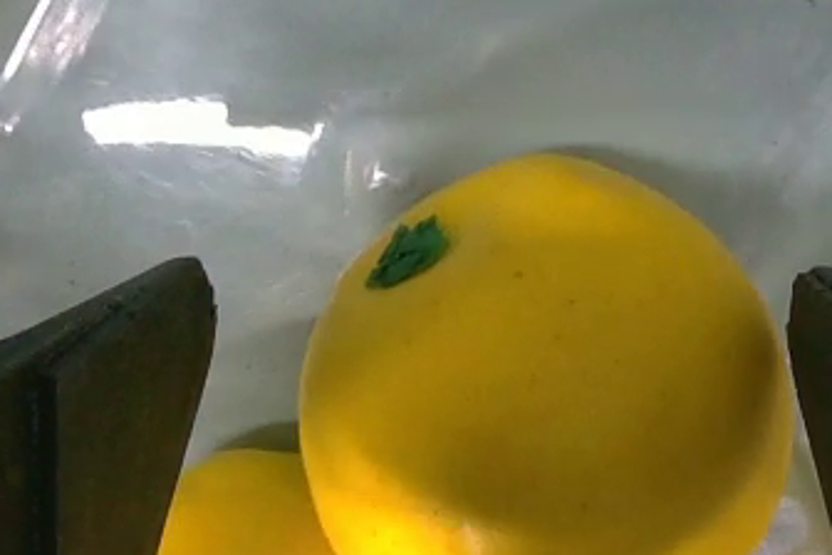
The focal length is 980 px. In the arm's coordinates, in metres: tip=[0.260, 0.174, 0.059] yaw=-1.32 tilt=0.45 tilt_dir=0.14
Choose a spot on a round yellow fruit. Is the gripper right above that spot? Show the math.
Round yellow fruit: at (543, 419)
Where the gripper would land: (518, 273)
Gap right in the picture ≈ 0.002 m
Gap up in the picture ≈ -0.008 m
Picture right, in the arm's axes = (cos(yaw), sin(yaw)) = (cos(-1.32), sin(-1.32)) = (0.248, -0.969)
Picture up, in the arm's axes = (-sin(yaw), cos(yaw)) = (0.969, 0.248)
Move = gap right * picture right + gap up * picture up = 0.002 * (0.248, -0.969) + (-0.008) * (0.969, 0.248) = (-0.007, -0.004) m
Target = tip + move = (0.260, 0.174) + (-0.007, -0.004) = (0.253, 0.170) m
Distance to move = sqrt((-0.007)^2 + (-0.004)^2) = 0.008 m
Lined up (within 0.02 m)? 0.008 < 0.02, so yes
